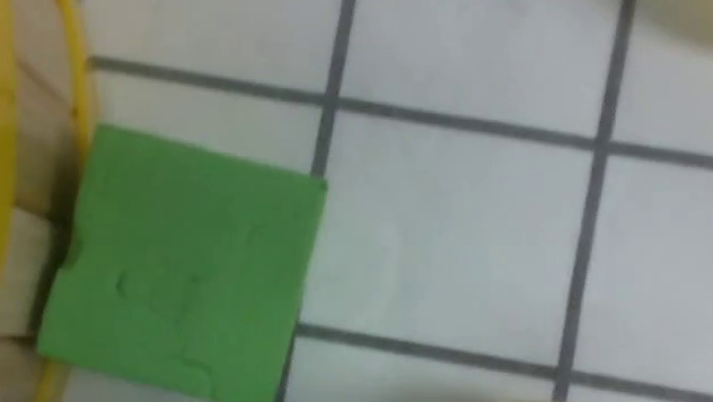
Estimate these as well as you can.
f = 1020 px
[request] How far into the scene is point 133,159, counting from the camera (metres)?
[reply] ~0.148 meters
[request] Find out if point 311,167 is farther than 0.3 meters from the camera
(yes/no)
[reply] No
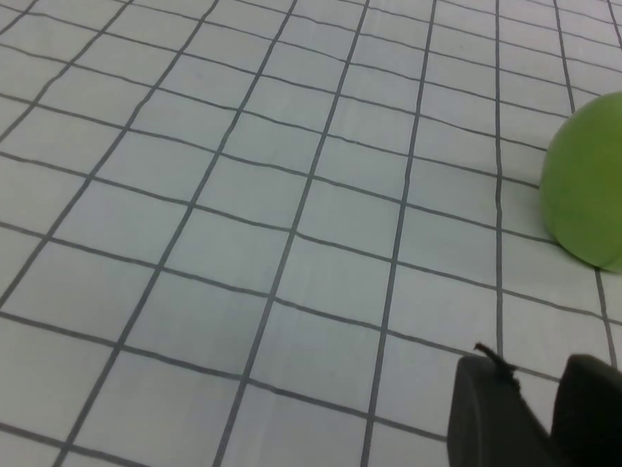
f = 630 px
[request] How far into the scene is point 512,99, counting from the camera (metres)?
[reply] ~0.398 meters
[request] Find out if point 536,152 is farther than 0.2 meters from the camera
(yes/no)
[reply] Yes
